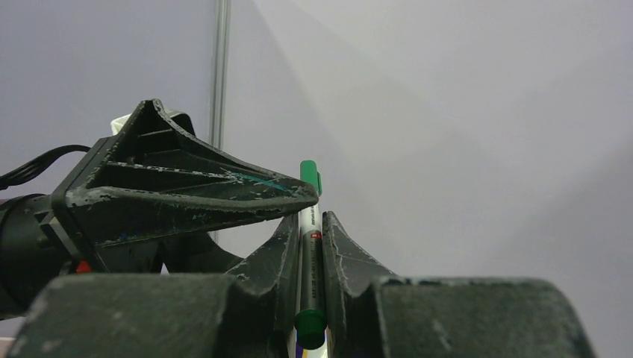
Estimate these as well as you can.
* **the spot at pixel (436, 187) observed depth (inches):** 29
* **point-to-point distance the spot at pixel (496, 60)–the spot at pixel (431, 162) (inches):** 9
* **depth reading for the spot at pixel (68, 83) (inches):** 23
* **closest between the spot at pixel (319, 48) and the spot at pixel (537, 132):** spot at pixel (537, 132)
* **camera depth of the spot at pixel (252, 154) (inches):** 36
